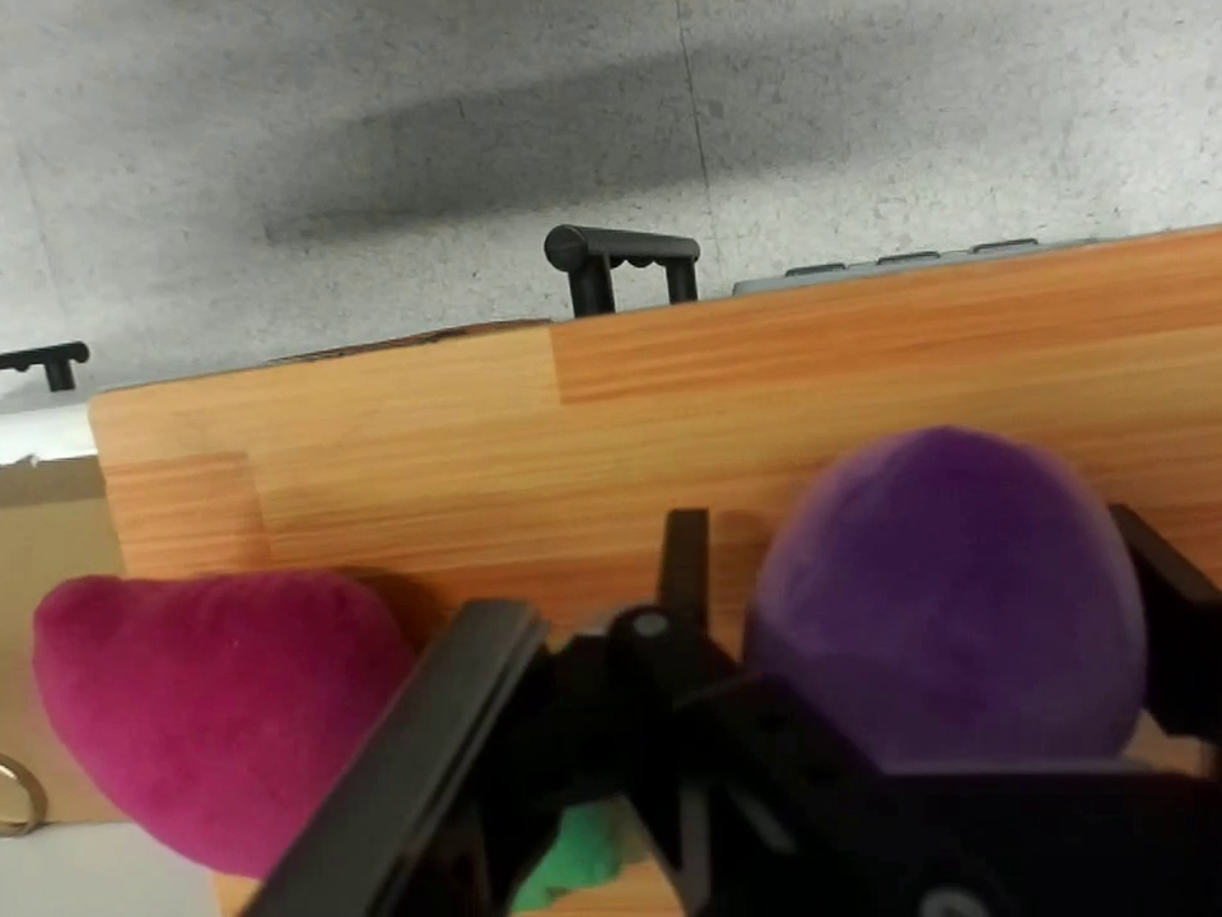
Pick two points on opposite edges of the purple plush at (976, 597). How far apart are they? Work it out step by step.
Actual span ≈ 5.6 cm
Edges: (755, 607), (1137, 590)
Span in pixels = sqrt((1137 - 755)^2 + (607 - 590)^2) = 382 px
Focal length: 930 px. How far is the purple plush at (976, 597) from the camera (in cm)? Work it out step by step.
Distance from the camera = focal length * actual span / span in pixels = 930 * 5.6 / 382 = 13.6 cm
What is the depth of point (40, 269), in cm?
83.9
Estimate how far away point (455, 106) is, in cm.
75.1
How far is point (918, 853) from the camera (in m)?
0.074
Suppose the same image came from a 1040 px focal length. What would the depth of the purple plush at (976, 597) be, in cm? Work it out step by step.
Distance from the camera = focal length * actual span / span in pixels = 1040 * 5.6 / 382 = 15.2 cm
